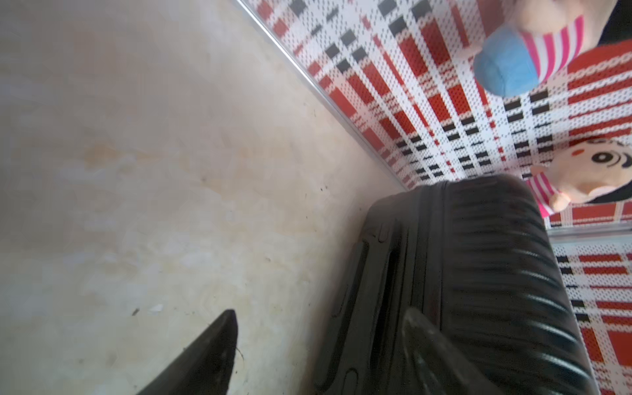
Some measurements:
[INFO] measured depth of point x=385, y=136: 502 mm.
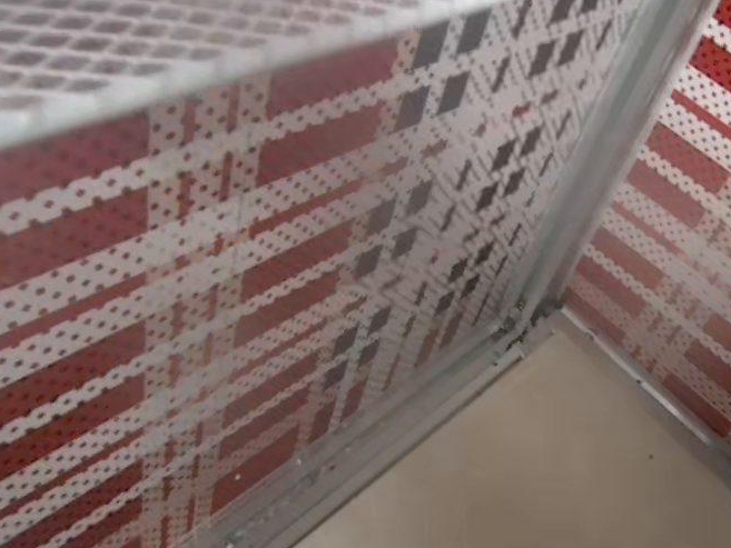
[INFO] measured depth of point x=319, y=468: 528 mm.
